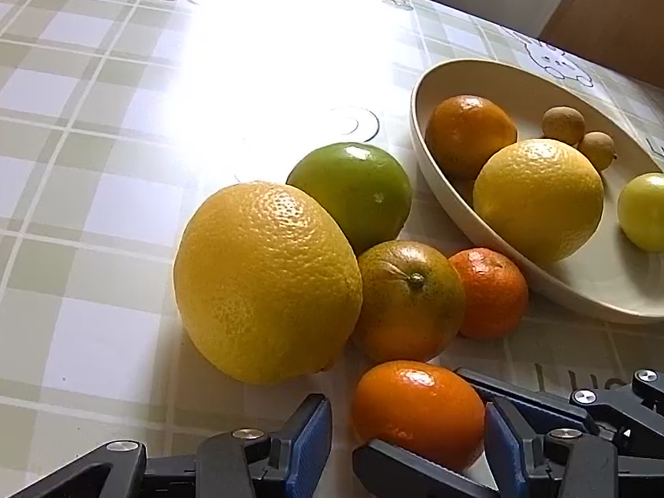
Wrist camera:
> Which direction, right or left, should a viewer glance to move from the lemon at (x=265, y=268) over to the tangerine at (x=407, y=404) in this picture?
right
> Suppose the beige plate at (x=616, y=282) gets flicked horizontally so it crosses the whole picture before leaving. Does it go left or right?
left
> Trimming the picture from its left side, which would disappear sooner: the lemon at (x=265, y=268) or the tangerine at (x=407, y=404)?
the lemon
